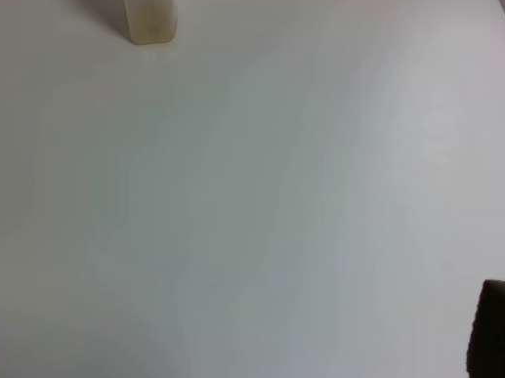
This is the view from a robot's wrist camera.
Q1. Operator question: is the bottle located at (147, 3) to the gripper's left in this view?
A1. Yes.

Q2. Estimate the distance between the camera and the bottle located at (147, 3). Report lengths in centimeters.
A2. About 42.4 cm.

